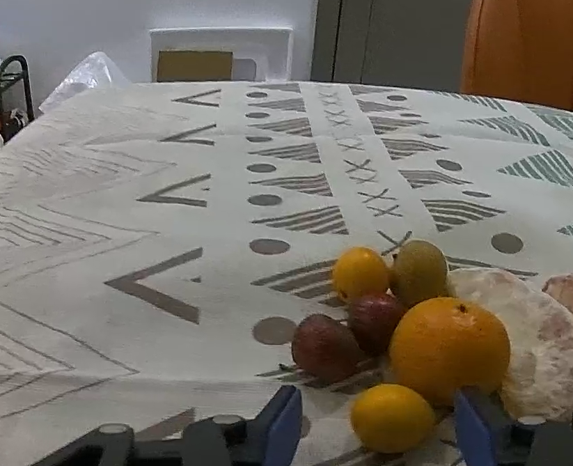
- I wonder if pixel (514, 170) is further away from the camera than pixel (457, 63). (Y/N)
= N
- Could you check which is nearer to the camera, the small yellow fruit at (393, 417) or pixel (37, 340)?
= small yellow fruit at (393, 417)
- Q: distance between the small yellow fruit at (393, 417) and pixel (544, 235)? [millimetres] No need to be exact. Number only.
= 165
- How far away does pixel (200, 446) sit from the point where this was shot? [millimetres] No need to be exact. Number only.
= 90
